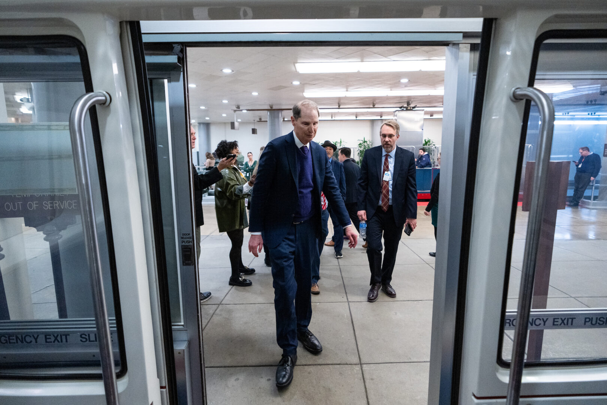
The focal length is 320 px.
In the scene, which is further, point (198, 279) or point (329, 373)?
point (329, 373)

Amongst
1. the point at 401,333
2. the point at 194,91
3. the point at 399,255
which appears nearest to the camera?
the point at 401,333

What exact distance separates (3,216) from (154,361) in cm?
85

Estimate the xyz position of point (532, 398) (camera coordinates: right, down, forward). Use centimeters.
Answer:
(82, 70, 113)

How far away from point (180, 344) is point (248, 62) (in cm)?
763

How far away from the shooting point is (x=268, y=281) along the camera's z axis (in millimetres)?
4711

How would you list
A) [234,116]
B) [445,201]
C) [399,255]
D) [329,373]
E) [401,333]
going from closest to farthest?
[445,201]
[329,373]
[401,333]
[399,255]
[234,116]

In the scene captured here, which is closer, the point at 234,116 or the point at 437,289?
the point at 437,289

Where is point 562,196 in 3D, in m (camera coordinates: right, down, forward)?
(1.12, -0.03, 1.36)

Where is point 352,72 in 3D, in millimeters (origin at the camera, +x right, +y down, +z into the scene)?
(1421, -3792, 9242)

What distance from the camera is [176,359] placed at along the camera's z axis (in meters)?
1.97

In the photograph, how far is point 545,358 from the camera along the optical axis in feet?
3.96

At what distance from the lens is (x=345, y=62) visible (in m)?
8.44

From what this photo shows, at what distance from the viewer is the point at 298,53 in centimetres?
750

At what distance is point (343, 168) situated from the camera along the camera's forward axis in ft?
18.9

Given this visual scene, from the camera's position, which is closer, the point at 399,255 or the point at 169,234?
the point at 169,234

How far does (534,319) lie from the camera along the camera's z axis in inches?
49.8

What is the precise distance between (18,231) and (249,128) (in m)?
25.5

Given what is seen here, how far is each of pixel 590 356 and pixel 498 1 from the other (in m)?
1.36

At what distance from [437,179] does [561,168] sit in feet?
11.6

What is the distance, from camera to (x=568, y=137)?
3.89 feet

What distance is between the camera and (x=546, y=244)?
4.28ft

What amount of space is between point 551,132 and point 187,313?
2.07 m
